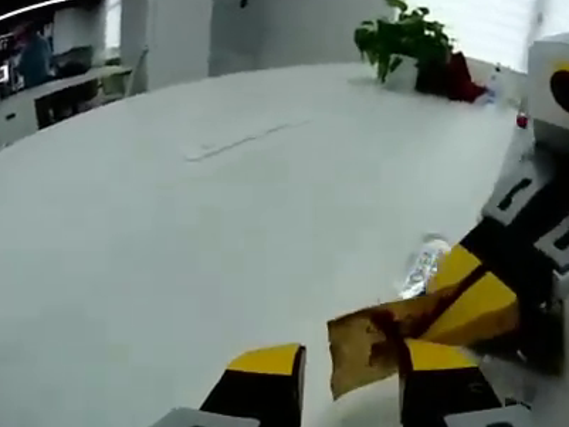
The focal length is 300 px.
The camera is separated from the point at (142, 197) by 33 cm.
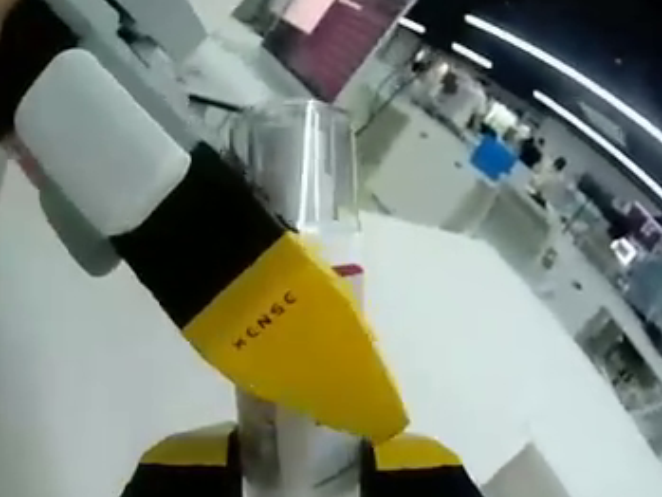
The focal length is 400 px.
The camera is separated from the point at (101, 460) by 20 cm.
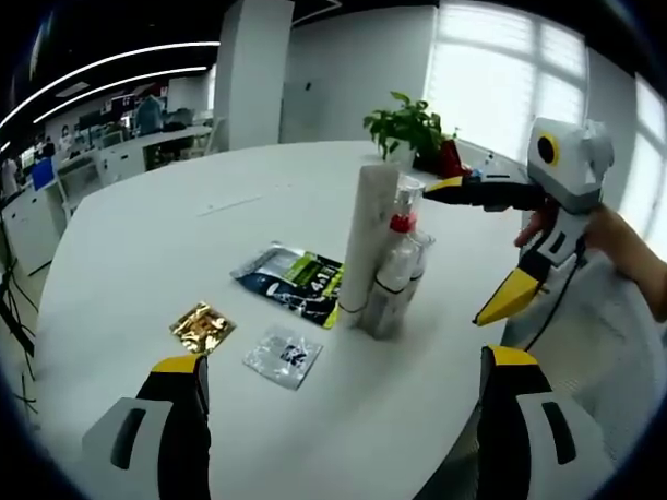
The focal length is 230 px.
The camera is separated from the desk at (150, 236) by 36 cm.
